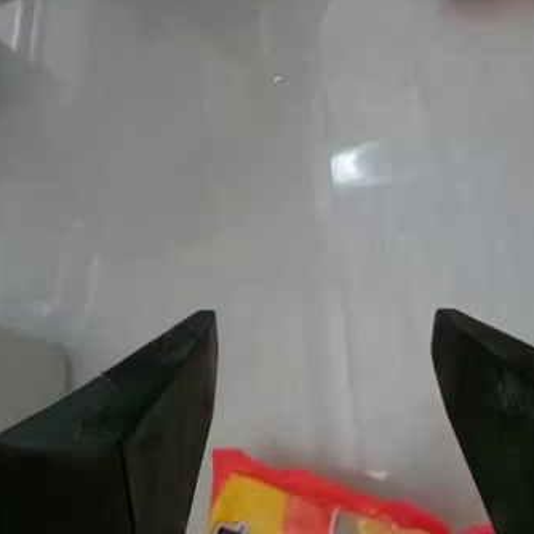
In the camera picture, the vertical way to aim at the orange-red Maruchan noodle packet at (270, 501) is down.
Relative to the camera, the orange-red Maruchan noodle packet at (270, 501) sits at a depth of 22.8 cm.
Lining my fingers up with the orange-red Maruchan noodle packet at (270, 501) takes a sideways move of 1.5 cm left.
